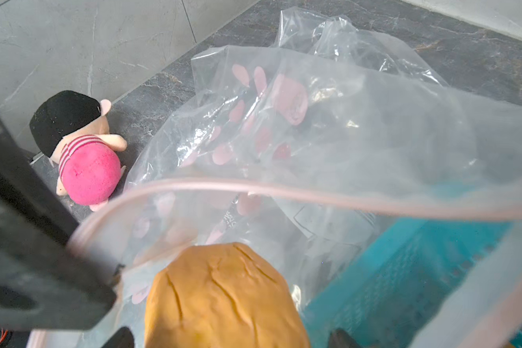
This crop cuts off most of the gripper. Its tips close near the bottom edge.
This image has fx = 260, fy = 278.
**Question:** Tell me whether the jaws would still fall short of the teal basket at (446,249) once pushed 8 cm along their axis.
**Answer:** Yes.

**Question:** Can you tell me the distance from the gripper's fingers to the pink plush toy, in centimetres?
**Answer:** Roughly 40.1 cm.

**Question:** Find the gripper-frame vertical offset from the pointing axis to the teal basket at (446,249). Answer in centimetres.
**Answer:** Down: 5.1 cm.

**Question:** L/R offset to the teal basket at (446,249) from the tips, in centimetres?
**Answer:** Right: 17.3 cm.

